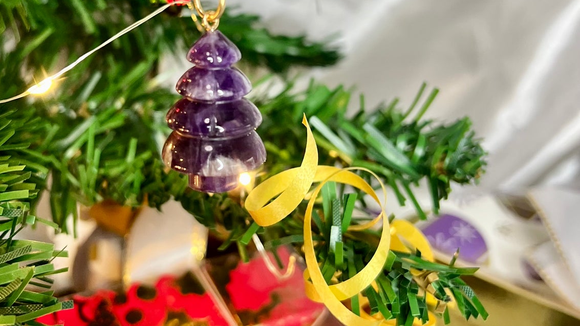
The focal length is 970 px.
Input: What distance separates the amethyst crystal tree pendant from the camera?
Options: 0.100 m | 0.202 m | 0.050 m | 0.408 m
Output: 0.202 m
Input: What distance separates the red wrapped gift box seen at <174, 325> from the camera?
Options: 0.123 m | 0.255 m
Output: 0.255 m
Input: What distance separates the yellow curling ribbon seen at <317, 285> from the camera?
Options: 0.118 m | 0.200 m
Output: 0.200 m
